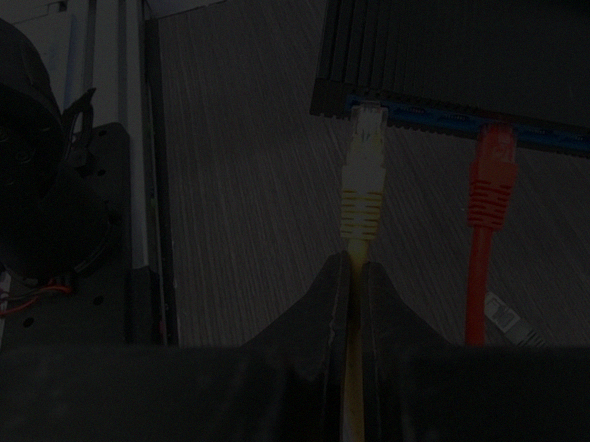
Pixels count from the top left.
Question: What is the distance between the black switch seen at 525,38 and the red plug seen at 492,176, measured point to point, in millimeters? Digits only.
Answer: 46

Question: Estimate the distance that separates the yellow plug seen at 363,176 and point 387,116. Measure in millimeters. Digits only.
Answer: 23

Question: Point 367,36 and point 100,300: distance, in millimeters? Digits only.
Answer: 225

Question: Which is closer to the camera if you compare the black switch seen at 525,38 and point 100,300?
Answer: black switch seen at 525,38

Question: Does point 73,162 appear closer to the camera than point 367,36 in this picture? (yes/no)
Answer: No

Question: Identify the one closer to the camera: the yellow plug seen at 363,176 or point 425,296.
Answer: yellow plug seen at 363,176

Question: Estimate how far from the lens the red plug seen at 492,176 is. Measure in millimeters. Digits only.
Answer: 144

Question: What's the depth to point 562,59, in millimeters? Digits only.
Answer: 142

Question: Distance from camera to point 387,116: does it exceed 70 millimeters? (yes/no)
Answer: Yes

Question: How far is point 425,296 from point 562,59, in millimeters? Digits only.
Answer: 149

